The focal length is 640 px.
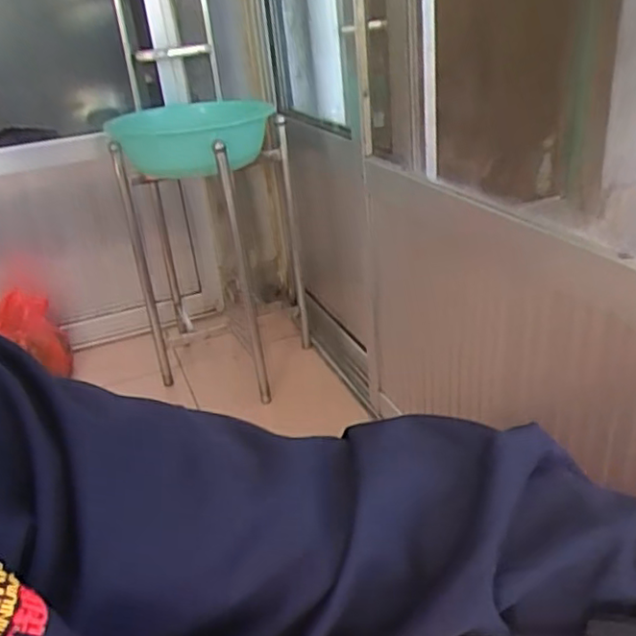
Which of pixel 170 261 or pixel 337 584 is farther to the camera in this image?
pixel 170 261

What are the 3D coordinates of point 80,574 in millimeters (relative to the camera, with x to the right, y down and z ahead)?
(-81, 87, 217)

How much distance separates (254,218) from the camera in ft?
6.137

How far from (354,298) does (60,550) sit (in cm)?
162.6

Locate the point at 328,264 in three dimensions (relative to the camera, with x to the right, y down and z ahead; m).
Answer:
(0.029, -0.152, 1.818)

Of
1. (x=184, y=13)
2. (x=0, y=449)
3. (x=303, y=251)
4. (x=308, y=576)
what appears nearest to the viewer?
(x=0, y=449)

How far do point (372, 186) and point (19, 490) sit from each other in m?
1.032

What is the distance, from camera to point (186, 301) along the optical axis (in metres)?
1.913

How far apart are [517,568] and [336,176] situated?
1.356 m

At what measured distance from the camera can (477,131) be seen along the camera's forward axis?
86.9cm

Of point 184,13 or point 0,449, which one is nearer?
point 0,449

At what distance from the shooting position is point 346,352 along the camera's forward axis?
168.2 cm

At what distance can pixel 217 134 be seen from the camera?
1.322 metres

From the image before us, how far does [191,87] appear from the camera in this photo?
5.465ft

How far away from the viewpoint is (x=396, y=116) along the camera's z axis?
108.1cm

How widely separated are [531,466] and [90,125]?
1659mm

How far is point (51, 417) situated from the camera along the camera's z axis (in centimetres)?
22.8

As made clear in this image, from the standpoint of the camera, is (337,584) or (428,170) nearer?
(337,584)

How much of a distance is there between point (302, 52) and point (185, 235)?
635mm

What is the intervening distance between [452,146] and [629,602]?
749 mm

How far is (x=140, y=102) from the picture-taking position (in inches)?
65.00

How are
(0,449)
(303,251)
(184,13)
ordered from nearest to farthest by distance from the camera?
(0,449) < (184,13) < (303,251)

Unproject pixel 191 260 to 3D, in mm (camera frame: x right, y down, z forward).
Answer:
(-390, -177, 1971)
